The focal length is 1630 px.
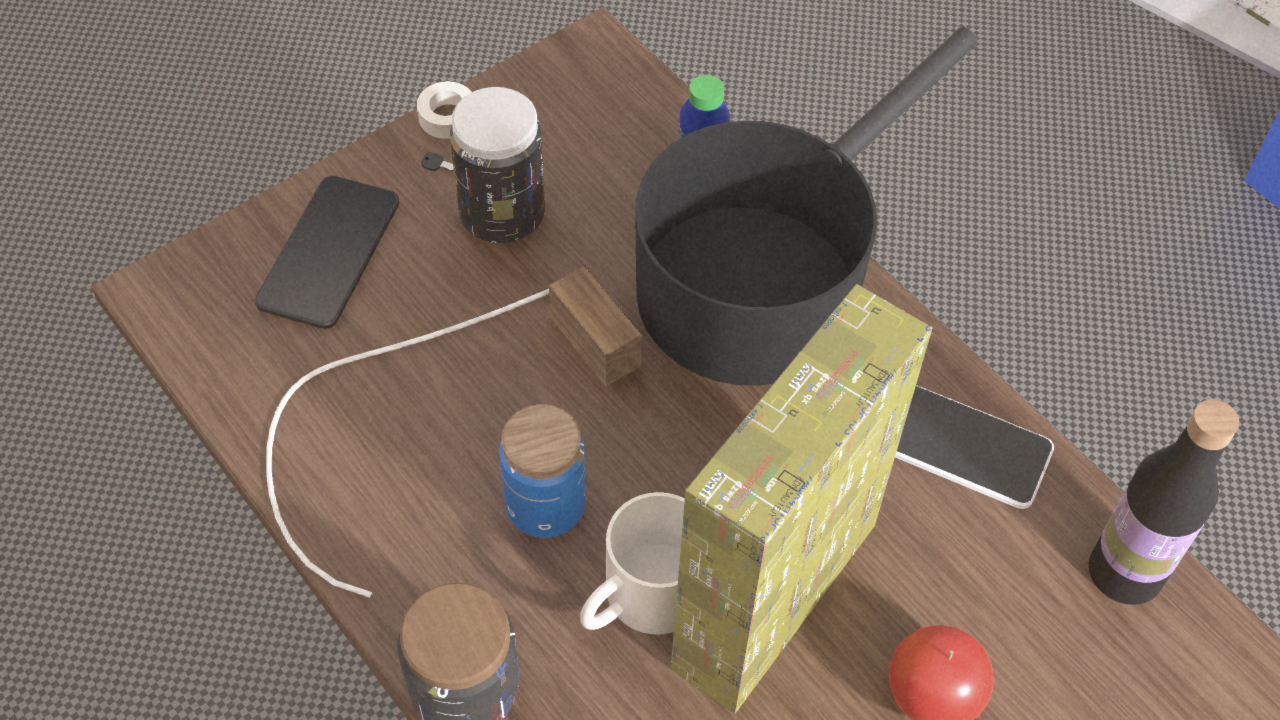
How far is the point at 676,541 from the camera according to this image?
129.0 centimetres

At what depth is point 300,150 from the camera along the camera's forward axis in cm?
261.1

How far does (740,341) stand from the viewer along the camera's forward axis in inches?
52.45

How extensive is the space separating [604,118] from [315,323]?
0.348 m

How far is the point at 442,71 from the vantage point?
8.894 ft

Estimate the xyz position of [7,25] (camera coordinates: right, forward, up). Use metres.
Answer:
(-1.065, 2.752, 0.563)

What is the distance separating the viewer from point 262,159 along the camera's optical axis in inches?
102.33

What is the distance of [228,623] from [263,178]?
0.763 metres

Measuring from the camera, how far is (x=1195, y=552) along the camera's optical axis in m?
2.240

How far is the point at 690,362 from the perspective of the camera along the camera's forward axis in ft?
4.547

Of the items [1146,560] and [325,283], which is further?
[325,283]

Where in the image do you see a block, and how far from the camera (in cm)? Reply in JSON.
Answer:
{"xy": [595, 326], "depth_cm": 136.2}

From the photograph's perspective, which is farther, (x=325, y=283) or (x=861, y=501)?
(x=325, y=283)

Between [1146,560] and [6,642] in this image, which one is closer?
[1146,560]

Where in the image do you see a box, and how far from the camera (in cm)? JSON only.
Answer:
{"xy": [792, 495], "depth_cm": 101.0}

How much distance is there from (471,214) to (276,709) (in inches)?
36.45

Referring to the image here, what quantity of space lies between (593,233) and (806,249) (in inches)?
7.58

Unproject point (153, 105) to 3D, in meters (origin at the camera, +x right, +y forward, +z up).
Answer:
(-0.792, 2.658, 0.414)

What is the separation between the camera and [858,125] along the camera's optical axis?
139.6cm
